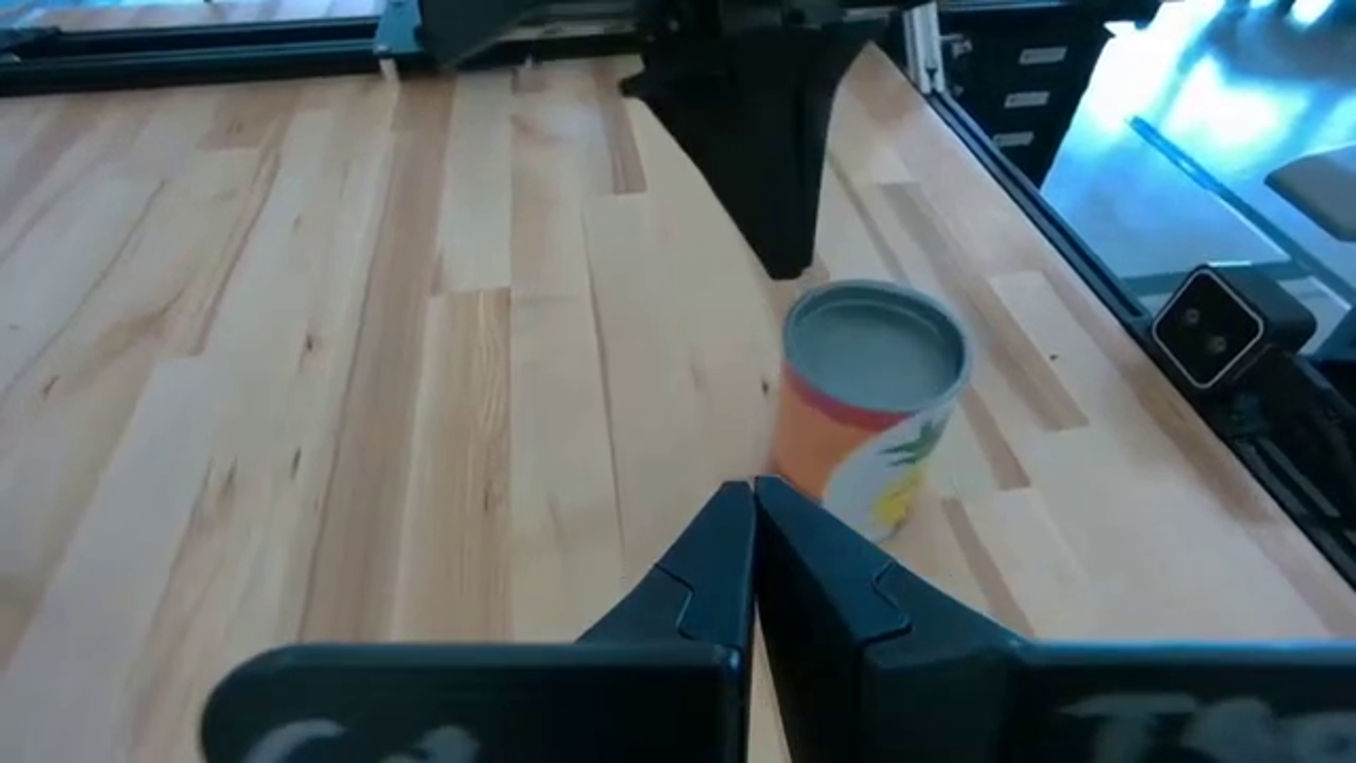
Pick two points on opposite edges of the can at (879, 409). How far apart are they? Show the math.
Actual size: about 6.0 cm
Endpoints: (782, 365), (942, 438)
Apparent size = sqrt((942 - 782)^2 + (438 - 365)^2) = 176 px
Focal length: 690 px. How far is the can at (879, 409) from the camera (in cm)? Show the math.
Depth = focal length * actual size / apparent size = 690 * 6.0 / 176 = 23.5 cm
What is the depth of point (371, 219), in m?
0.423
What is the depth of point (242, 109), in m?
0.518
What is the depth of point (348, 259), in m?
0.397
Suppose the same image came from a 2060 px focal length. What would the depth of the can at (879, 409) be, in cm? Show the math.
Depth = focal length * actual size / apparent size = 2060 * 6.0 / 176 = 70.2 cm
